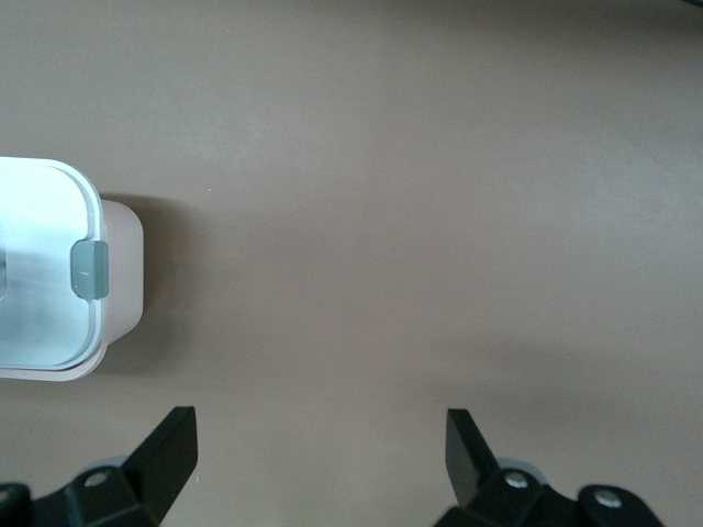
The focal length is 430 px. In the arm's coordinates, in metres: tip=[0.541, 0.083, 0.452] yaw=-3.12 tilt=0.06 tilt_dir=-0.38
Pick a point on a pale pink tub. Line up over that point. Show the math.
Pale pink tub: pixel (126, 269)
Where the gripper would land: (361, 279)
Gap right in the picture ≈ -0.284 m
Gap up in the picture ≈ 0.024 m
Picture right, in the arm's axes = (cos(yaw), sin(yaw)) = (cos(-3.12), sin(-3.12)) = (-1.000, -0.022)
Picture up, in the arm's axes = (-sin(yaw), cos(yaw)) = (0.022, -1.000)
Move = gap right × picture right + gap up × picture up = -0.284 × (-1.000, -0.022) + 0.024 × (0.022, -1.000) = (0.285, -0.018) m
Goal = tip + move = (0.541, 0.083) + (0.285, -0.018) = (0.826, 0.065) m
Distance to move = √(0.285² + (-0.018)²) = 0.286 m
Lined up before the move (within 0.02 m)? 0.286 ≥ 0.02, so no
